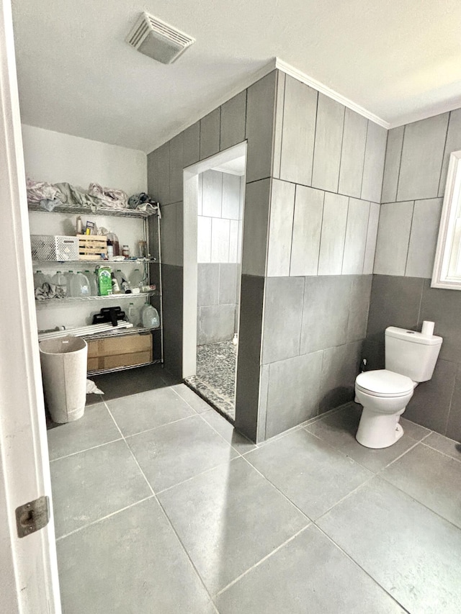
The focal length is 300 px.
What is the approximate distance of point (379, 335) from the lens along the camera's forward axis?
2.50 meters

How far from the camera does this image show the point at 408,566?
49.9 inches

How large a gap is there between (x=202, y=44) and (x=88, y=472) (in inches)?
94.2

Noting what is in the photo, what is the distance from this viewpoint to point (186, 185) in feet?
8.45

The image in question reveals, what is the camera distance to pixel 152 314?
10.6 feet

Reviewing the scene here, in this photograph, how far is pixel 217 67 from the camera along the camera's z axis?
5.54 ft

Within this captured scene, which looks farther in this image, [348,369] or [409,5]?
[348,369]

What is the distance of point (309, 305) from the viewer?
6.81 feet

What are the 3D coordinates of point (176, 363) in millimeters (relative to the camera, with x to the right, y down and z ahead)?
(-548, 573, 3002)

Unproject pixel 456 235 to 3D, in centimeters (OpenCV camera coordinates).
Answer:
(159, -51, 210)

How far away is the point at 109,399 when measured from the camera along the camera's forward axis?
2.55 meters

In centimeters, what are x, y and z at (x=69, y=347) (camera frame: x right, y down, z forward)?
(-134, 34, 248)

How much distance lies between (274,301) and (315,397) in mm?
926

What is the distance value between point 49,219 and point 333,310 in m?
2.65

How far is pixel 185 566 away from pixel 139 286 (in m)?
2.56

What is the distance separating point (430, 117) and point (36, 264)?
3320 millimetres

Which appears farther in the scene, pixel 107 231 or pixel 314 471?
pixel 107 231

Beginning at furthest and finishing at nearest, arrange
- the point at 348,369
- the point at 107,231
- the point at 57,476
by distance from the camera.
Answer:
1. the point at 107,231
2. the point at 348,369
3. the point at 57,476

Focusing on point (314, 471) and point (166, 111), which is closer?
point (314, 471)

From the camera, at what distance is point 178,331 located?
9.56 ft

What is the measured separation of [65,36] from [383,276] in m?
2.54

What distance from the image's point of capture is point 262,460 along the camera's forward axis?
1872 mm

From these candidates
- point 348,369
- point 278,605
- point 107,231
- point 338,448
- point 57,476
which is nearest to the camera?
point 278,605
